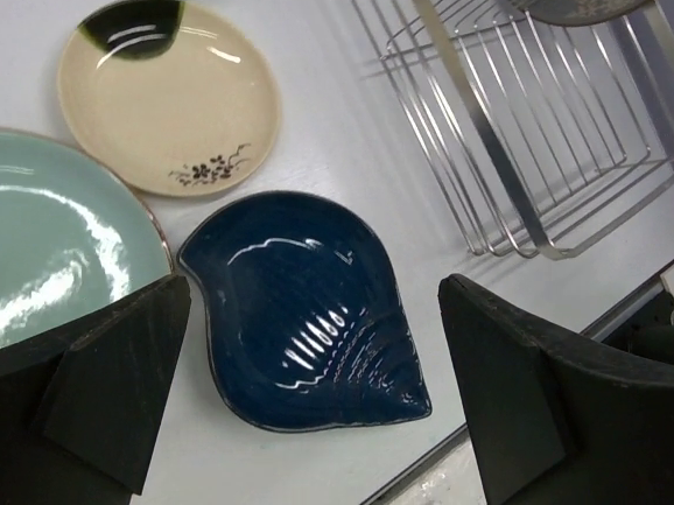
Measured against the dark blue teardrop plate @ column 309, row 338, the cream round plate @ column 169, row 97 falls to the left in the image.
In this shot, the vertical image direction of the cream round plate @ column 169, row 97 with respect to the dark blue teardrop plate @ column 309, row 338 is up.
